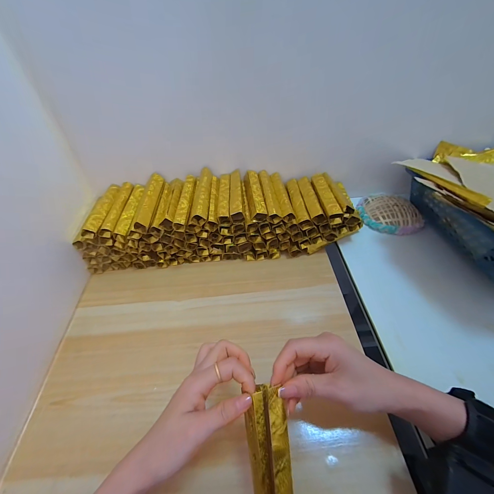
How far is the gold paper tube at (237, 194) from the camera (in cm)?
42.5
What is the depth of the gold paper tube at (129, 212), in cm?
43.6
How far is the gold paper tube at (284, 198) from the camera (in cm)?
44.0
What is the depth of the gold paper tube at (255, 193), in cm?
43.0
